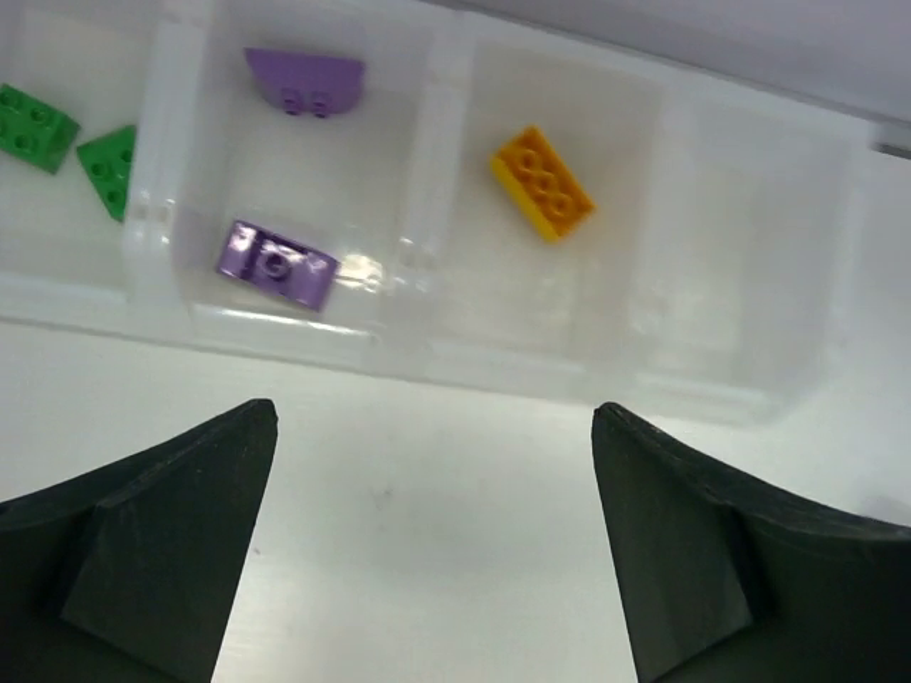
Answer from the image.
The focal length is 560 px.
- If this photo were printed on thin paper and viewed through the back against a light, would the green lego at (36, 131) appear to the left or right of the purple lego at (299, 81)?
- right
- If the purple lego at (299, 81) is the target, which direction of camera turn would worsen the aim, left or right?
- right
- Assuming x increases rightward, does the green lego at (36, 131) have a smaller x-coordinate than the image's centre pixel?
- yes
